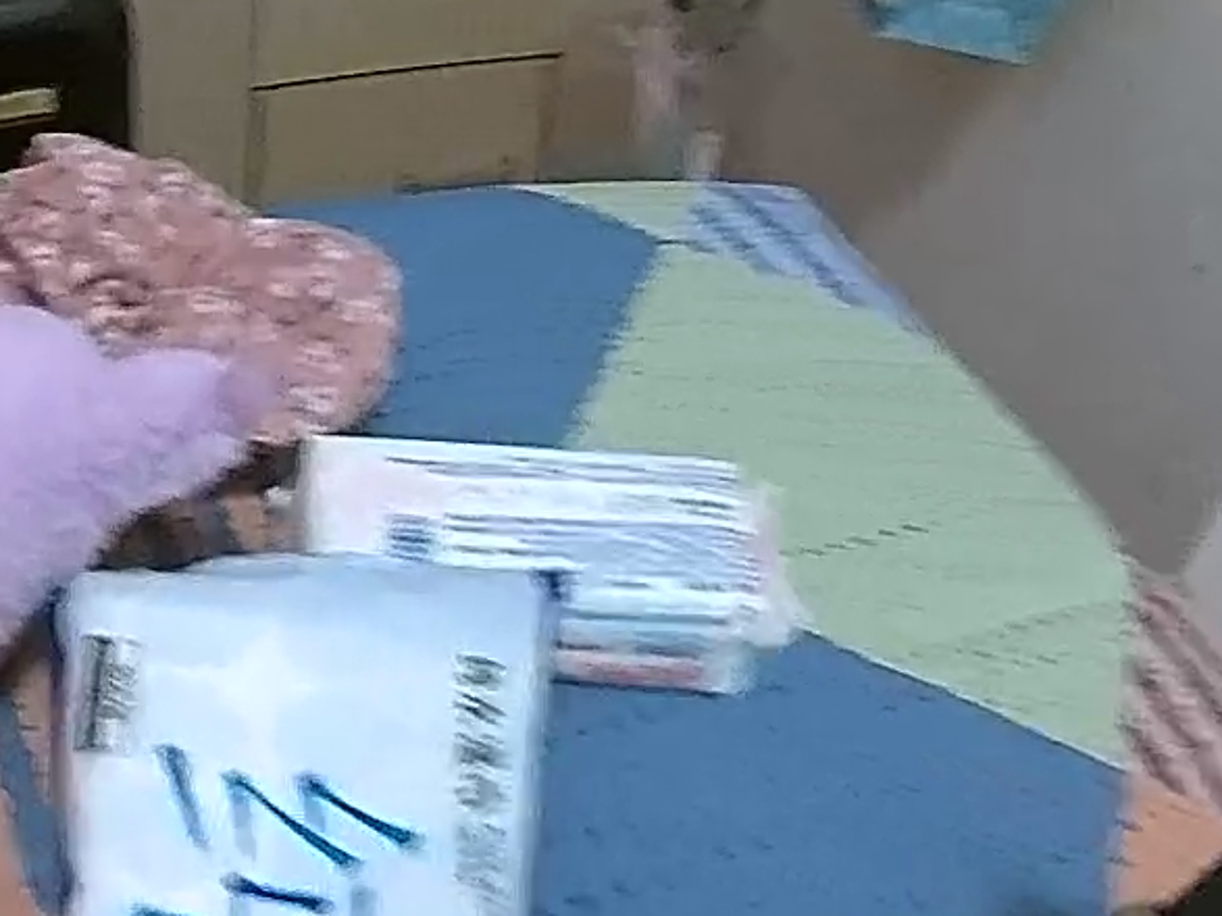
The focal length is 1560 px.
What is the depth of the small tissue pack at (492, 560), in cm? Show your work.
Physical span ≈ 8.4 cm
Opposite edges: (299, 546), (787, 582)
Span in pixels = sqrt((787 - 299)^2 + (582 - 546)^2) = 489 px
Depth = focal length * physical span / span in pixels = 1560 * 8.4 / 489 = 26.8 cm
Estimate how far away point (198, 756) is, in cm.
21.7
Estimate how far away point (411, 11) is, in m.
1.087
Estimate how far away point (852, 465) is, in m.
0.326
